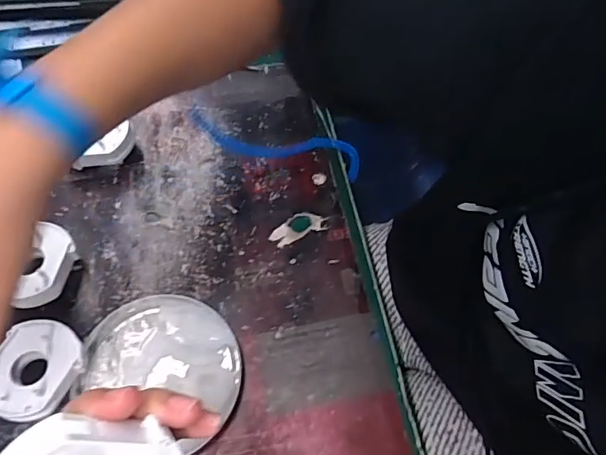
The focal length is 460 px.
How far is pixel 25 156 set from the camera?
9.17 inches

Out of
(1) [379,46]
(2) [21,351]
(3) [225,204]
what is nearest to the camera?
(1) [379,46]

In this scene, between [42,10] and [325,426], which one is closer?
[325,426]

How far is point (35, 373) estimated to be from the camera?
1.146ft

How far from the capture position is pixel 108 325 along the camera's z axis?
15.43 inches

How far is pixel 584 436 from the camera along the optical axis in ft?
0.959

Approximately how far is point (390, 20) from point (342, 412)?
29.8 cm

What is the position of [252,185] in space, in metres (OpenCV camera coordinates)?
(-0.051, -0.043, 0.471)

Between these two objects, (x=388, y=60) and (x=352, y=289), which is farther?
(x=352, y=289)

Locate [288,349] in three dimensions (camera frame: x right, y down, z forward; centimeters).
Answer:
(-1.2, 10.6, 40.2)

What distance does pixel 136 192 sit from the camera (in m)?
0.457

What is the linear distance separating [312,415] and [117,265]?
0.218 m

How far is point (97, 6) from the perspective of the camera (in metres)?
0.527

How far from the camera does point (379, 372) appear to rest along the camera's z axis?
402 millimetres

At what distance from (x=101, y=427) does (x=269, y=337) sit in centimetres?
23.2

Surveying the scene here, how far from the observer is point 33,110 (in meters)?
0.228

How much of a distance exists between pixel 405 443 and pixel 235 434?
0.456 ft

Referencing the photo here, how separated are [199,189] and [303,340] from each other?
180mm

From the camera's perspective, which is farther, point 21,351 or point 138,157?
point 138,157

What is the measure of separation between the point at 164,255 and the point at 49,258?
0.307ft

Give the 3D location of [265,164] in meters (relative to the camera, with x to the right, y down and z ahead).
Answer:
(-0.039, -0.065, 0.481)

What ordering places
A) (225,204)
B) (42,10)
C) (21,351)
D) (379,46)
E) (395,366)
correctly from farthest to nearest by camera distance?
(42,10) > (225,204) > (395,366) > (21,351) > (379,46)

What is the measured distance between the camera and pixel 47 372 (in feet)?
1.136
